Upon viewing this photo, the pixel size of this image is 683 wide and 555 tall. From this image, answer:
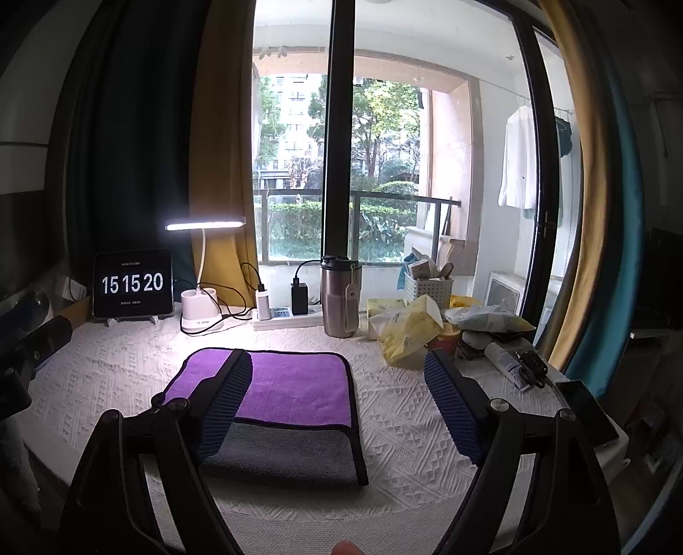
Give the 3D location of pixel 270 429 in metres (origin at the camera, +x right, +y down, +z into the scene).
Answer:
(-0.084, 0.187, 0.282)

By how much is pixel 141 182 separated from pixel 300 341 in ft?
1.919

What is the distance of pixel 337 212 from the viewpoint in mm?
704

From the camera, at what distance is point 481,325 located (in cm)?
44.8

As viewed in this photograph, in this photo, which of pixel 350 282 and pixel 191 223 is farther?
pixel 350 282

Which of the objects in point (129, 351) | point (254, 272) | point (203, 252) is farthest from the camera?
point (254, 272)

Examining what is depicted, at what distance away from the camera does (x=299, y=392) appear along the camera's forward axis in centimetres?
36.6

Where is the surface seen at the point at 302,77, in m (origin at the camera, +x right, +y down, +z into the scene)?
(-0.110, -0.617, 0.626)

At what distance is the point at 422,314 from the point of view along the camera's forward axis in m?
0.407

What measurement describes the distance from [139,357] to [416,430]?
19.80 inches

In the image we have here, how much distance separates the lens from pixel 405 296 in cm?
64.0

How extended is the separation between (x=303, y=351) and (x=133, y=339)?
0.388 meters

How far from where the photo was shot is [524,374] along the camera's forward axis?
1.133 feet

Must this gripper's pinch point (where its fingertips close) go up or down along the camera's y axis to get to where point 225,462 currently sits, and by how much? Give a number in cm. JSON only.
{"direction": "down", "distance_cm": 15.7}

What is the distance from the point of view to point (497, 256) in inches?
83.54

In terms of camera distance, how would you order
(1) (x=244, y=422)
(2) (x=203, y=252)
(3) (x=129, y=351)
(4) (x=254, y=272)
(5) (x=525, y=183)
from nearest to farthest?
(1) (x=244, y=422) → (3) (x=129, y=351) → (2) (x=203, y=252) → (4) (x=254, y=272) → (5) (x=525, y=183)

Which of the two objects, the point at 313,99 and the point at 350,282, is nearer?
the point at 350,282

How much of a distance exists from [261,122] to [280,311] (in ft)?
1.816

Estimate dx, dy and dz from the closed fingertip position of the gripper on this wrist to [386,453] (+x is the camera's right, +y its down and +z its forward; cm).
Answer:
(5.6, 16.8, 12.8)

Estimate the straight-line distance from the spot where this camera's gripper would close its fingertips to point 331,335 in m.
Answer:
0.437

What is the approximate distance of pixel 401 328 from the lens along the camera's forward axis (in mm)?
431

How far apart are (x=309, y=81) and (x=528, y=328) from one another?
0.877 meters

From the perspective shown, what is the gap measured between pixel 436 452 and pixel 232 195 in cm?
59.4

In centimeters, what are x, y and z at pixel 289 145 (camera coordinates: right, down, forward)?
(-14.7, -40.0, 70.8)

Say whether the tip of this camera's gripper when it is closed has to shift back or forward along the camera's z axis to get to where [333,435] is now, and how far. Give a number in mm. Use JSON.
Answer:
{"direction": "forward", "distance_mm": 145}

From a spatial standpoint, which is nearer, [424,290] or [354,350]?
[354,350]

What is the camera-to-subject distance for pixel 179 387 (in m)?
0.336
